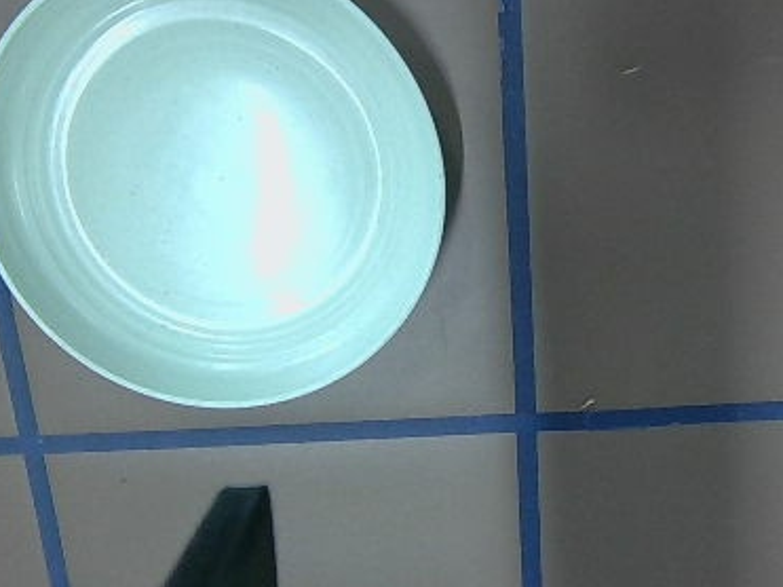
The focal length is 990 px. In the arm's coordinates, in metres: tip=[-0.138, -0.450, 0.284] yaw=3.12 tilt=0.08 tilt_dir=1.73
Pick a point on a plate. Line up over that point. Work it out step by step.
Plate: pixel (207, 165)
Spot straight below the gripper: (529, 169)
Error right in the picture ≈ -0.140 m
Error up in the picture ≈ 0.004 m
Picture right, in the arm's axes = (cos(yaw), sin(yaw)) = (cos(3.12), sin(3.12)) = (-1.000, 0.022)
Picture up, in the arm's axes = (-sin(yaw), cos(yaw)) = (-0.022, -1.000)
Move = error right × picture right + error up × picture up = -0.140 × (-1.000, 0.022) + 0.004 × (-0.022, -1.000) = (0.140, -0.007) m
Target = tip + move = (-0.138, -0.450) + (0.140, -0.007) = (0.002, -0.457) m
Distance to move = √(0.140² + (-0.007)²) = 0.140 m
Lined up already (within 0.02 m)? 0.140 ≥ 0.02, so no
